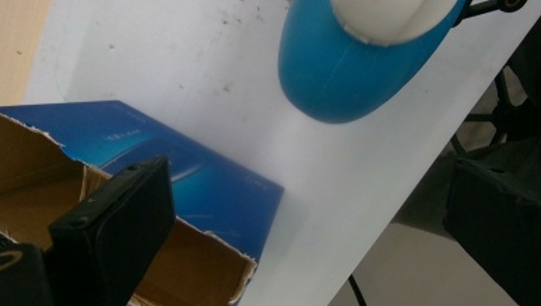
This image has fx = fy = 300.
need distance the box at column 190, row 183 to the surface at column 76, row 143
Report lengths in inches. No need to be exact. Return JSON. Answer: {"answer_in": 4}
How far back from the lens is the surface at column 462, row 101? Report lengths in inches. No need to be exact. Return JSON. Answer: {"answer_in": 13}
